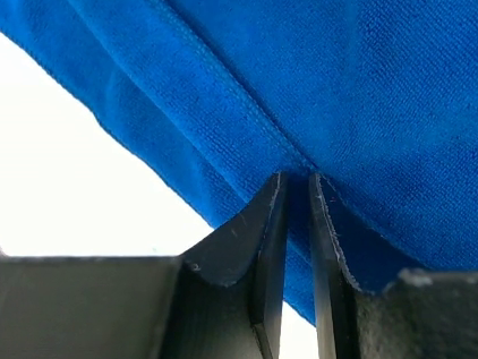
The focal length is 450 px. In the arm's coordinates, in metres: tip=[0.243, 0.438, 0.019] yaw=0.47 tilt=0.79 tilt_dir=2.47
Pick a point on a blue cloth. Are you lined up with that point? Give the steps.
Blue cloth: at (351, 16)
Where the gripper would land if lowered vertically: (297, 184)
Offset right in the image ≈ 0.019 m
Offset up in the image ≈ 0.054 m
Image right, in the arm's axes = (cos(yaw), sin(yaw)) = (cos(0.47), sin(0.47)) = (0.892, 0.453)
Image up, in the arm's axes = (-sin(yaw), cos(yaw)) = (-0.453, 0.892)
Move = offset right × image right + offset up × image up = 0.019 × (0.892, 0.453) + 0.054 × (-0.453, 0.892) = (-0.008, 0.057) m
Target = tip + move = (0.243, 0.438) + (-0.008, 0.057) = (0.235, 0.495) m
Distance to move = √((-0.008)² + 0.057²) = 0.058 m
Lined up (within 0.02 m)? 0.058 ≥ 0.02, so no
